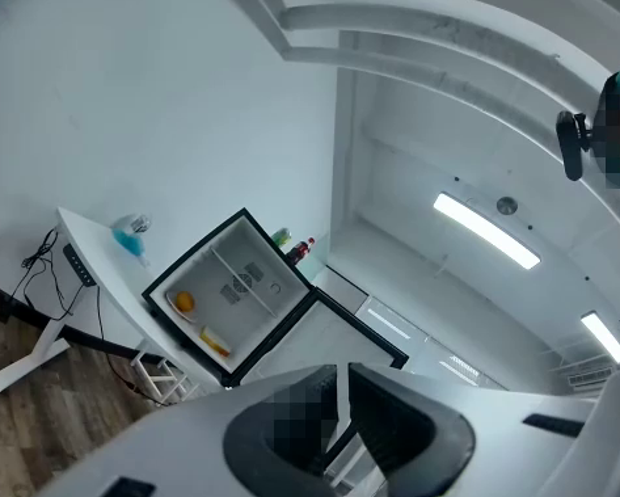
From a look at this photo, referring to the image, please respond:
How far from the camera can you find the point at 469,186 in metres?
1.667

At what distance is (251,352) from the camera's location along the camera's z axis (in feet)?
2.093

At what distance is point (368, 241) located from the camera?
3.073 meters

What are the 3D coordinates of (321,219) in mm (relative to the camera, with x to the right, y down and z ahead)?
(136, -341, 2324)

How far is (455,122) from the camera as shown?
1376mm

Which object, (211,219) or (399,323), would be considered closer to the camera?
(211,219)

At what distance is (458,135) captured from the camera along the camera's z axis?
56.26 inches

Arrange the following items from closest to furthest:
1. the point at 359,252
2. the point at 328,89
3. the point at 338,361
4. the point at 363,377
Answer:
the point at 363,377
the point at 338,361
the point at 328,89
the point at 359,252

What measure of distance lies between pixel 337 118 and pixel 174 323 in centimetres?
204.0

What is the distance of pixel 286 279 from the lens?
2.801ft

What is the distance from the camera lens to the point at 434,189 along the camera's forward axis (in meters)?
2.010

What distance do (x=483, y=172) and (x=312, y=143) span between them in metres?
1.642

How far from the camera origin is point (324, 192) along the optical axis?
2.058m

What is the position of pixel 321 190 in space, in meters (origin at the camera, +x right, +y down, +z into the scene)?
(0.115, -0.596, 2.009)

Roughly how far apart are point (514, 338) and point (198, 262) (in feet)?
12.733

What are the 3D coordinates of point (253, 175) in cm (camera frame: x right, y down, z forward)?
(-37.8, -48.6, 127.9)

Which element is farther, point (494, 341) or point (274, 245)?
point (494, 341)

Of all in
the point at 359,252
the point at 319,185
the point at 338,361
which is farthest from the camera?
the point at 359,252

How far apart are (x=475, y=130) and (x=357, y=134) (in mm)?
1219

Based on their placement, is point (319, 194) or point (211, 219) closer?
point (211, 219)

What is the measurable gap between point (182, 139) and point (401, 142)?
2019 millimetres

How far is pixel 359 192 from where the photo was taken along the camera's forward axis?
111.60 inches

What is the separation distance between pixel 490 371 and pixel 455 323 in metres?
0.930
